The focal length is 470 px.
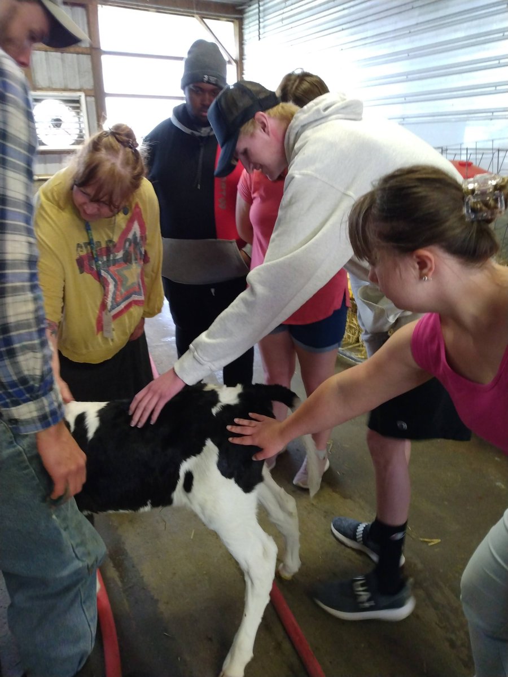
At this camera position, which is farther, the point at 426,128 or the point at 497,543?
the point at 426,128

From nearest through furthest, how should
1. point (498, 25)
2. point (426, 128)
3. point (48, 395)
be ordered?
point (48, 395) → point (498, 25) → point (426, 128)

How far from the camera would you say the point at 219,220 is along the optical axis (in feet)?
8.03

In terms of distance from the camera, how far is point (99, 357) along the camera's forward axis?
203cm

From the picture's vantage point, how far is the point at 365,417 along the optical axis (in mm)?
3232

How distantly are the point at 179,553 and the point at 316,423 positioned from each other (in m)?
1.12

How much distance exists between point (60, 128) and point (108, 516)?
22.9 ft

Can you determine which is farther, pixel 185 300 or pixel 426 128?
pixel 426 128

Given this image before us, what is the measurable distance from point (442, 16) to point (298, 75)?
325cm

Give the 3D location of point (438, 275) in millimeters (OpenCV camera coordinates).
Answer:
(394, -134, 997)

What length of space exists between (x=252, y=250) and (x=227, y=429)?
1.21m

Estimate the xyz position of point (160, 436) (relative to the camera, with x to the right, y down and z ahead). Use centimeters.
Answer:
(-31, 32, 152)

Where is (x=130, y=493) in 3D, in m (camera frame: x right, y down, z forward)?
(-0.40, 0.51, 1.53)

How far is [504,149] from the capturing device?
3.84m

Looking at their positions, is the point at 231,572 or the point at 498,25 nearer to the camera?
the point at 231,572

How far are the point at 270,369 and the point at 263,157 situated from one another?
43.3 inches

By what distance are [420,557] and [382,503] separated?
490 mm

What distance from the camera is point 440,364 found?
3.86ft

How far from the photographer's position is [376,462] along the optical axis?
178 cm

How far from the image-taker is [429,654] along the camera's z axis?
1.65 meters

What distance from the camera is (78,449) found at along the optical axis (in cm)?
116

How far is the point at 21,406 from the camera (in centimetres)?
100

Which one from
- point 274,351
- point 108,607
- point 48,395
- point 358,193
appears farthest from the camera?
point 274,351
